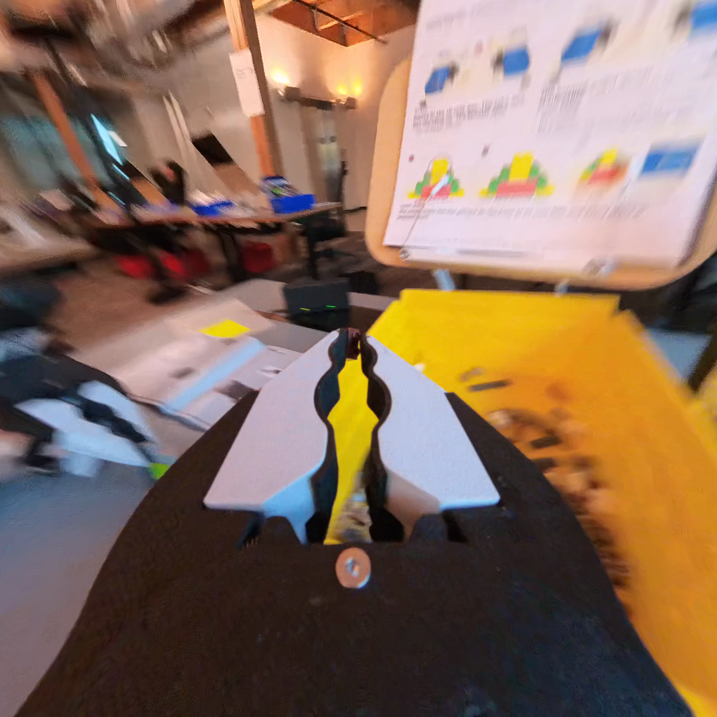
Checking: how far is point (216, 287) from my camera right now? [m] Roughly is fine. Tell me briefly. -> Point (216, 287) sits 3.24 metres from the camera.
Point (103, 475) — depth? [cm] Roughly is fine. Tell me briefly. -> In camera coordinates, point (103, 475) has a depth of 31 centimetres.
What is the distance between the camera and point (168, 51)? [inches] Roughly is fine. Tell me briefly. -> Point (168, 51) is at a depth of 183 inches.
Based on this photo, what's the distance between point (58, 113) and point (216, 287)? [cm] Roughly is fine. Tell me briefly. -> The distance from point (58, 113) to point (216, 287) is 472 centimetres.
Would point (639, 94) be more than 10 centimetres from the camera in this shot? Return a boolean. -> true
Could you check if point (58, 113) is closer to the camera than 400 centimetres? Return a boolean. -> false
